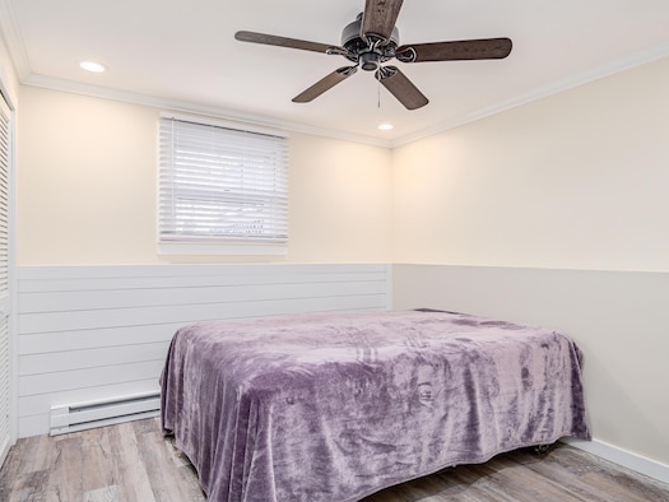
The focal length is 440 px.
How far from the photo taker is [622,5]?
6.81 feet

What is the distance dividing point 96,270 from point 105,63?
1.35 meters

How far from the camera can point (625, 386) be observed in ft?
8.35

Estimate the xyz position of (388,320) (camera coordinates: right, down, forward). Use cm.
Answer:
(38, 49, 308)

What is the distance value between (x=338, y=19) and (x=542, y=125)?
1.73m

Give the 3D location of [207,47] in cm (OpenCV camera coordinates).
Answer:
(-73, -116, 252)

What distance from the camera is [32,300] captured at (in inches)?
112

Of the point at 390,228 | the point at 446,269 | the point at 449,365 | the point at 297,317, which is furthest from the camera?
the point at 390,228

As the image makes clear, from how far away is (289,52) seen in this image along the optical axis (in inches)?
100

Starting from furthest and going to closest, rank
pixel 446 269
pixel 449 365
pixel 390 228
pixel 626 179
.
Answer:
pixel 390 228 → pixel 446 269 → pixel 626 179 → pixel 449 365

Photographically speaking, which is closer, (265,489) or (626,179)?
(265,489)

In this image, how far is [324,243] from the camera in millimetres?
4107

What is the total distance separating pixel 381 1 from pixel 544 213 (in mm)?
2106

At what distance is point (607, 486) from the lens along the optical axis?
7.47 ft

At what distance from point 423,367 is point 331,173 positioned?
2.45 metres

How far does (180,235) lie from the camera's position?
3367 millimetres

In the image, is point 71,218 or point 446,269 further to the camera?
point 446,269

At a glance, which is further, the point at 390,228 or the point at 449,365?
the point at 390,228

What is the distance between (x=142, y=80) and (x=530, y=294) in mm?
3049

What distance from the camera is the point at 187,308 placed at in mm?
3325

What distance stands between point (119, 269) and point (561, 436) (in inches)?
123

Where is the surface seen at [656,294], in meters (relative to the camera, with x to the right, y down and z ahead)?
(1.77, 0.24, 2.41)

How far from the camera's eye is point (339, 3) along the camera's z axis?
2069 millimetres
